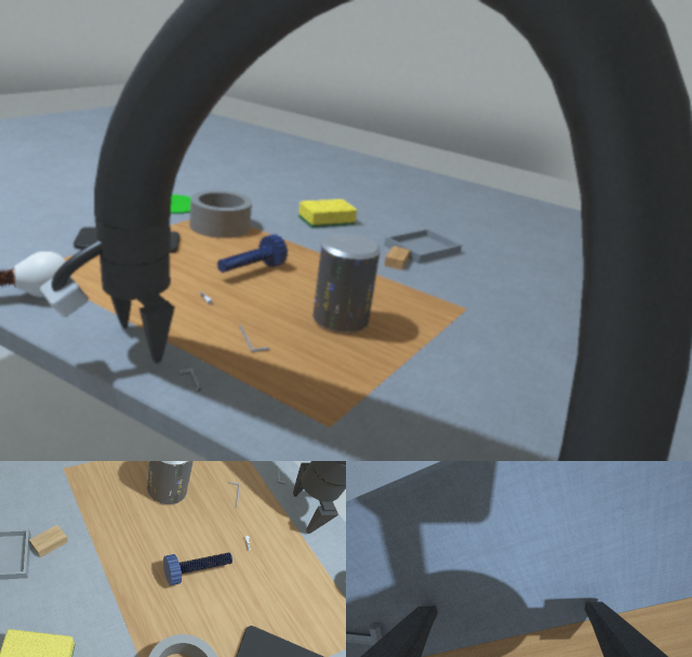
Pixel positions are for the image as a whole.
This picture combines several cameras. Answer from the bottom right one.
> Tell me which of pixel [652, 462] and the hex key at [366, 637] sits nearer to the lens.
Pixel [652, 462]
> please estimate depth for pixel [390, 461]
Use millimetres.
784mm
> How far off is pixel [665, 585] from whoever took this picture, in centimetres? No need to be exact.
10cm
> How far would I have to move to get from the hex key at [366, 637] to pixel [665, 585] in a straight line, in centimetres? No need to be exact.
16cm
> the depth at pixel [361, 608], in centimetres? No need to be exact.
10cm
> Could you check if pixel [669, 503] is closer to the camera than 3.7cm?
No
